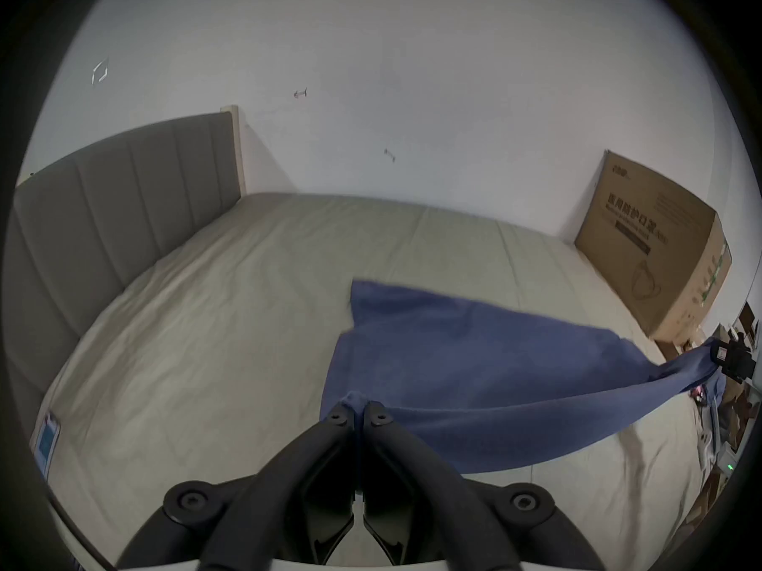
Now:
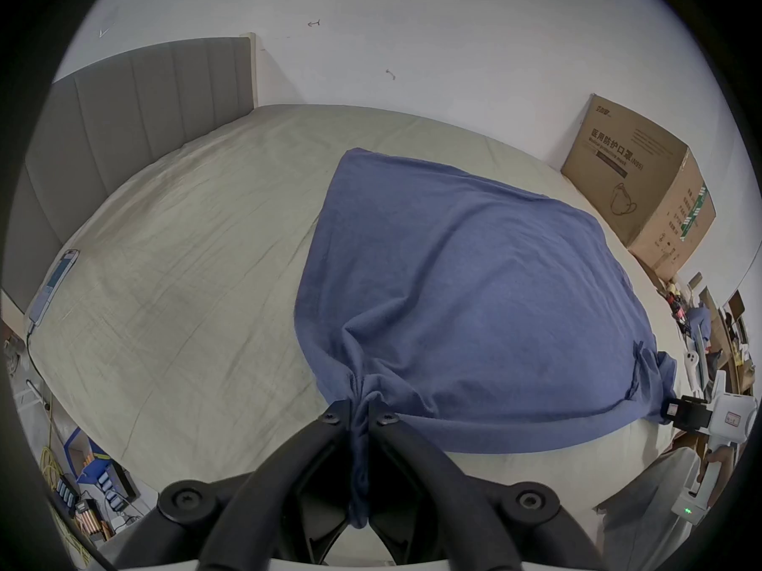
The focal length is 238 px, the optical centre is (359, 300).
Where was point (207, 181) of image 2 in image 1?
[169, 373]
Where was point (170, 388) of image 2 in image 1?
out of view
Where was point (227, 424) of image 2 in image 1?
out of view
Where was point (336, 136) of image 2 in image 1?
[322, 278]
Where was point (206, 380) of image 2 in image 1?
out of view
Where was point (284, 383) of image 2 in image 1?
out of view
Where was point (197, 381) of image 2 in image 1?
out of view
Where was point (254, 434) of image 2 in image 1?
out of view
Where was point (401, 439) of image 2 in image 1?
on the gripper
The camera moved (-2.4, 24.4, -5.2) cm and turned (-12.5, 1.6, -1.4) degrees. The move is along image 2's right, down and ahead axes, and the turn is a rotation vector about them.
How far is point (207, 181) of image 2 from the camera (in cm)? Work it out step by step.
Same point in image 1: (169, 373)
Lens distortion: too large to triangulate
Depth ≈ 32.1 cm
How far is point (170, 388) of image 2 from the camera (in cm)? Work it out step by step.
Same point in image 1: out of view, so can't triangulate
Depth ≈ 13.8 cm
